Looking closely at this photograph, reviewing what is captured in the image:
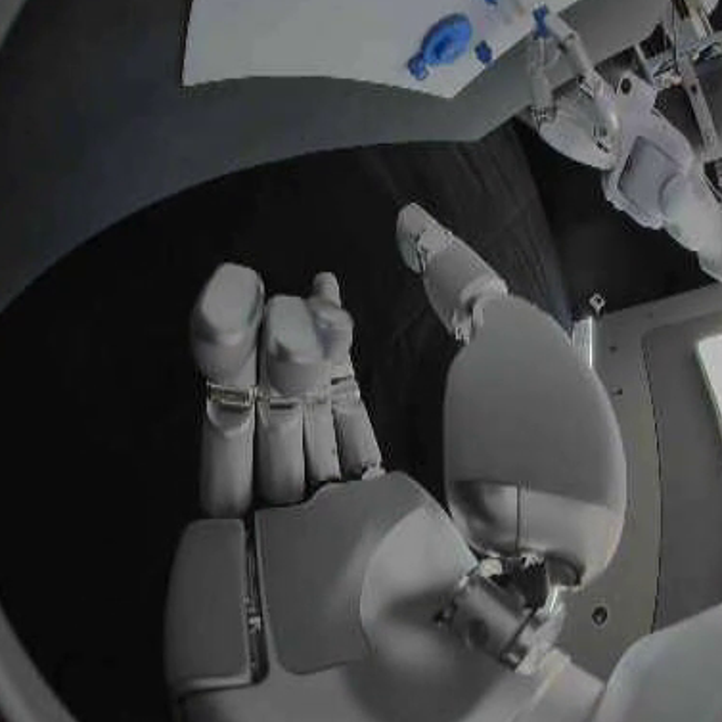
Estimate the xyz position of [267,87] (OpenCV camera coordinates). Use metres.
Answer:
(-0.087, -0.186, 0.165)

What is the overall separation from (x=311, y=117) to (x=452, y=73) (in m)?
0.21

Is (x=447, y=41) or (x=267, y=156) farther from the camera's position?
(x=267, y=156)

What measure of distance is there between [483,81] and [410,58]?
234 mm

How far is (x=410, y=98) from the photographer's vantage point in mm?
295

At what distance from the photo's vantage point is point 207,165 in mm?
209

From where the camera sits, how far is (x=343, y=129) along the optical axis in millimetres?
299

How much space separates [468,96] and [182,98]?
18.74 inches

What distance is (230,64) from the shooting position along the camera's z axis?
0.12 metres

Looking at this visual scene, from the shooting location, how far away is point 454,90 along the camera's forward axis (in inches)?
12.04

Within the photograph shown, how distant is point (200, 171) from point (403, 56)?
236 millimetres

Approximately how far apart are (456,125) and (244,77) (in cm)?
53.3

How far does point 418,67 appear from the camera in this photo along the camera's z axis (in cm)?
20.1

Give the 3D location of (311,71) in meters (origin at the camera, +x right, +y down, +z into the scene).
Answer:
(-0.050, -0.202, 0.168)

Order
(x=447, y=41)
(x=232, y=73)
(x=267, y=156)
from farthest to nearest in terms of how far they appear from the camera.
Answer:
(x=267, y=156) → (x=447, y=41) → (x=232, y=73)

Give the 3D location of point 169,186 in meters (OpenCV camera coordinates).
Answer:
(-0.197, -0.133, 0.195)

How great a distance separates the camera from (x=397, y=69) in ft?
0.70

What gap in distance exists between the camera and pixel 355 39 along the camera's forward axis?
0.494 ft

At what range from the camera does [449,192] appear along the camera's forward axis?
3.295 feet

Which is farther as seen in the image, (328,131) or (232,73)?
(328,131)

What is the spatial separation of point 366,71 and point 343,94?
39 millimetres

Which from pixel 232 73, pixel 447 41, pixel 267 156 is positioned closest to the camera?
pixel 232 73
